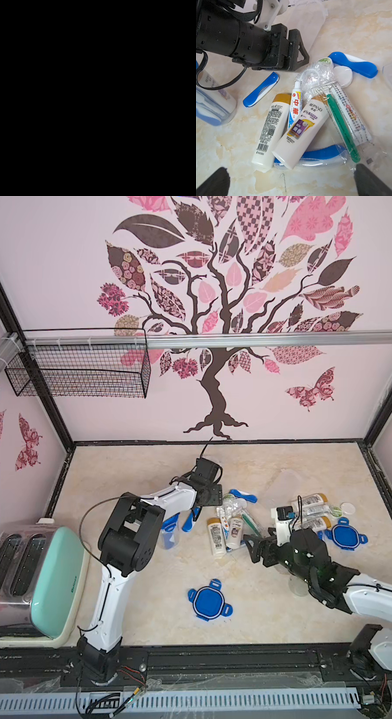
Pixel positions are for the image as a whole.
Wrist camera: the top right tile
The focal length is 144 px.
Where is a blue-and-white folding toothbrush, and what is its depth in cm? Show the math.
Position in the image: (261, 90)
Opposite edges: (245, 106), (278, 74)
Size in pixels = sqrt((278 - 245)^2 + (106 - 74)^2) = 46 px
Actual size: about 9.9 cm
Depth = focal length * actual size / size in pixels = 144 * 9.9 / 46 = 31.0 cm
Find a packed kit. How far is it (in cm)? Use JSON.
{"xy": [207, 109], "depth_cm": 27.6}
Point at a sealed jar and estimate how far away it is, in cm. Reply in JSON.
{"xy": [228, 101], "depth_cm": 31.0}
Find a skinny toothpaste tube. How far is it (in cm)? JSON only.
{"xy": [296, 106], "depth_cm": 25.1}
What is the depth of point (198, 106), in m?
0.263
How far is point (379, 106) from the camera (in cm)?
22.2
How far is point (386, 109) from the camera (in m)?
0.215
